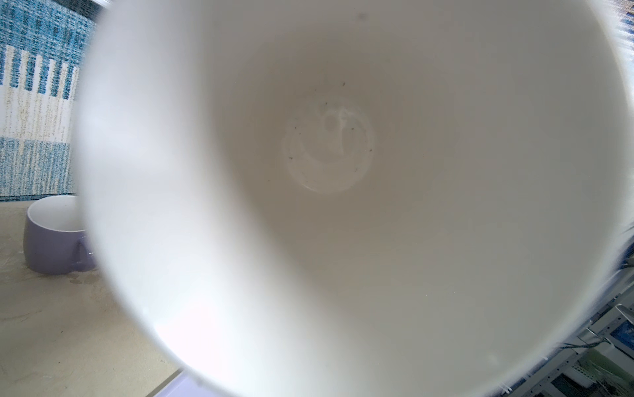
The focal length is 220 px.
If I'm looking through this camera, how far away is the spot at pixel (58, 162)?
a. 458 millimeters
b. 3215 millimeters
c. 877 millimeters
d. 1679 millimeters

a.

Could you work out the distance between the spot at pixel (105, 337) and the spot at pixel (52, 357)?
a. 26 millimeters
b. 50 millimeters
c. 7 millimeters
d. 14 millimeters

b.

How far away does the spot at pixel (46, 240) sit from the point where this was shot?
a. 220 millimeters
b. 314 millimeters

b.

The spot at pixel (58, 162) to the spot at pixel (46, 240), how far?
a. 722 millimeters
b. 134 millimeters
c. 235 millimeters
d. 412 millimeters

c.

